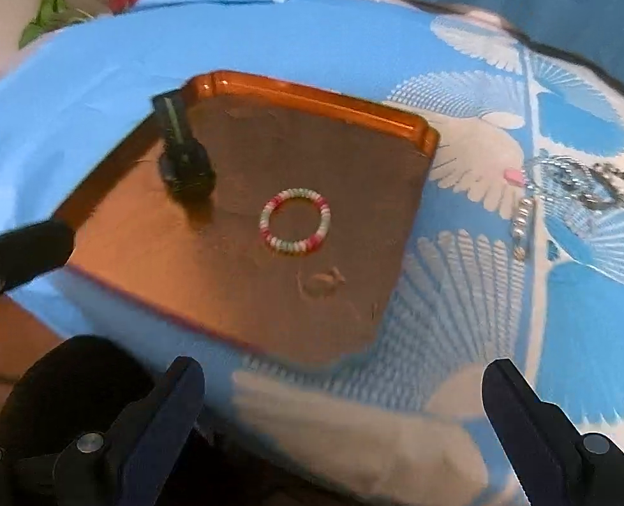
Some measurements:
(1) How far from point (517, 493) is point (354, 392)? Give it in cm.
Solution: It's about 10.6 cm.
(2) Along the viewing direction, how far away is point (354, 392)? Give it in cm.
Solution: It's about 19.1 cm away.
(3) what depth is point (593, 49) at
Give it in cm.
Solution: The camera is 43.6 cm from point (593, 49).
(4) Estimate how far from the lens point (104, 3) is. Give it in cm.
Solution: Its depth is about 57.4 cm.
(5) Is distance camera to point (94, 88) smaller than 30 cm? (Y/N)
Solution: N
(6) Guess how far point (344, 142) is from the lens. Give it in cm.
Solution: Its depth is about 31.6 cm.
